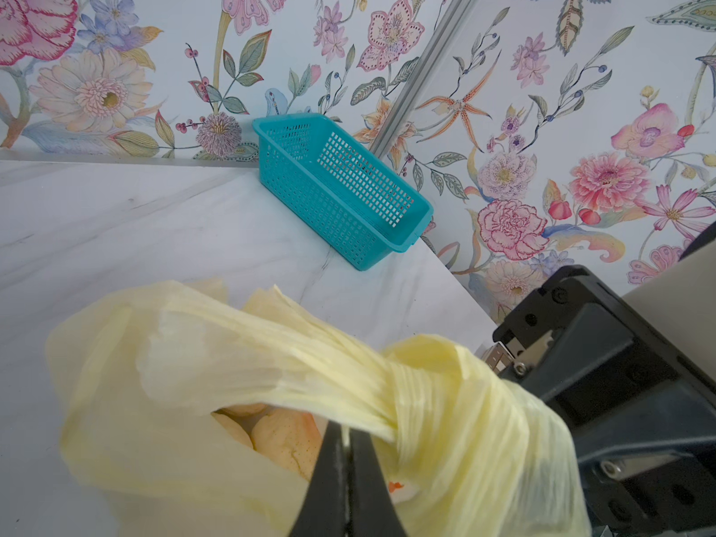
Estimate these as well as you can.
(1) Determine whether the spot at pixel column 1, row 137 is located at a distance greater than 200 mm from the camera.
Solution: yes
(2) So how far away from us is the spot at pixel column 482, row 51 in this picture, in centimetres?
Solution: Around 69.8 cm.
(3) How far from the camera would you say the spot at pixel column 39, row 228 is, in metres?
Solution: The camera is 0.332 m from the spot at pixel column 39, row 228.
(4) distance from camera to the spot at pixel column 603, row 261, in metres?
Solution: Looks like 0.628 m.
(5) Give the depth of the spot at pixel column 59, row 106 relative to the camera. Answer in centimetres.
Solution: The spot at pixel column 59, row 106 sits about 39.2 cm away.
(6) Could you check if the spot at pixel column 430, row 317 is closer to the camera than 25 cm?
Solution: no
